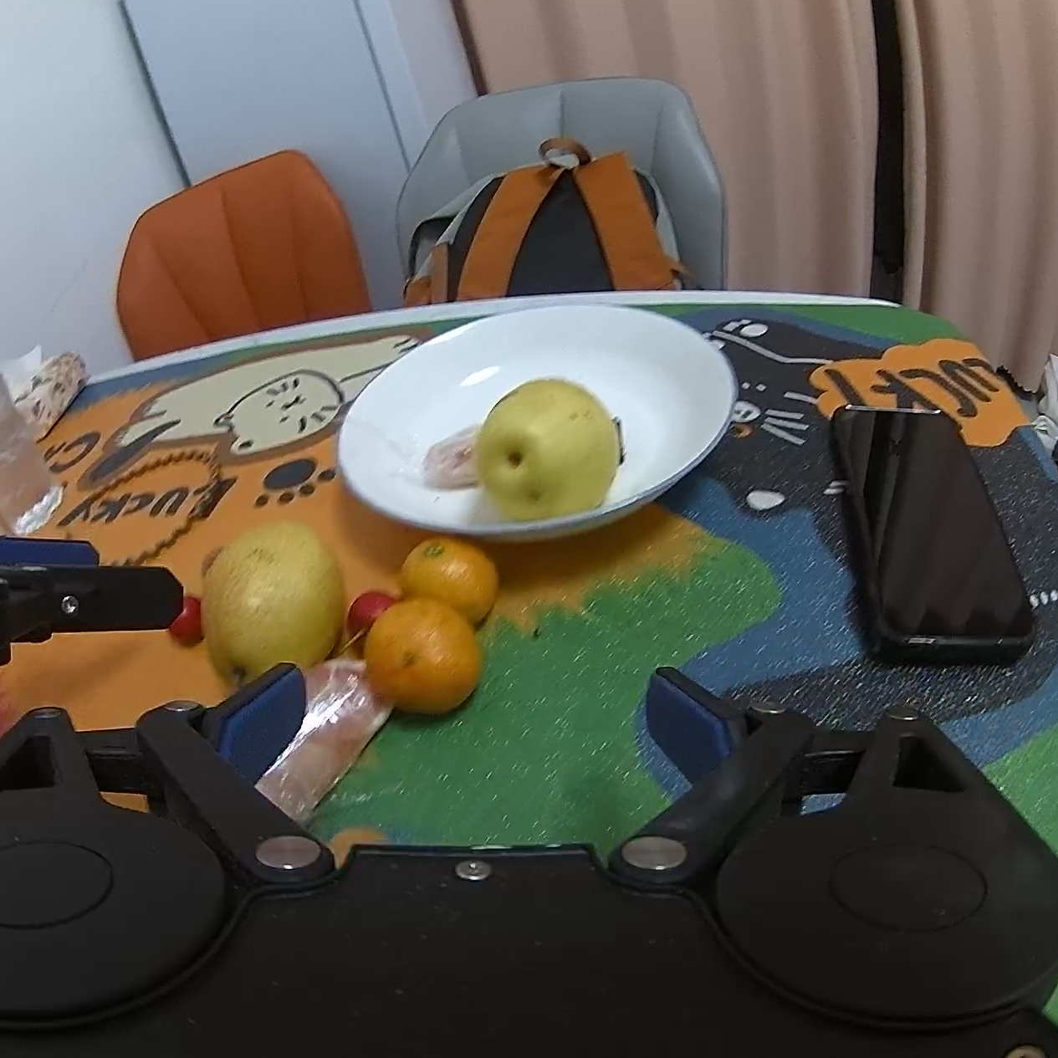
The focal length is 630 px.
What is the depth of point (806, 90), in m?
1.020
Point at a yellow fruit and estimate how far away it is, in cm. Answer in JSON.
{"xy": [276, 603], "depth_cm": 22.9}
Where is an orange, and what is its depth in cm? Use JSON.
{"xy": [424, 656], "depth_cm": 21.3}
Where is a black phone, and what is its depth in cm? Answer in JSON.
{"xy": [940, 580], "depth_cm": 20.0}
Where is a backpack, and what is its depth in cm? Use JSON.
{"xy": [587, 225], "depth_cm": 67.8}
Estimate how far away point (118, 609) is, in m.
0.158
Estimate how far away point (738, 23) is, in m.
0.954
